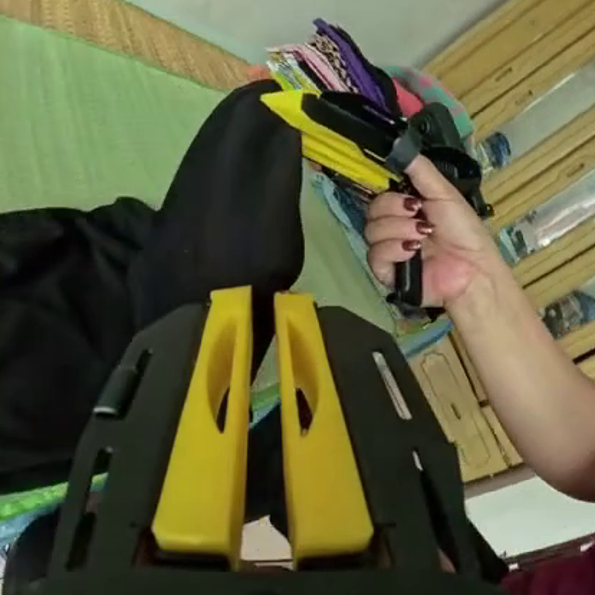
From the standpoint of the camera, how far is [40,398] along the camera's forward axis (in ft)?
1.319

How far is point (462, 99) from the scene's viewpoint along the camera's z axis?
2410 millimetres

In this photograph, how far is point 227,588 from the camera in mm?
49

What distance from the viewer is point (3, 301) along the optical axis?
0.425 m

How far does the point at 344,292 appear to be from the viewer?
1240 millimetres

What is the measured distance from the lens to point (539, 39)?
216.6cm

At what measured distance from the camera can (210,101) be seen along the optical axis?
50.63 inches

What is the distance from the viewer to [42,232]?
0.519 meters
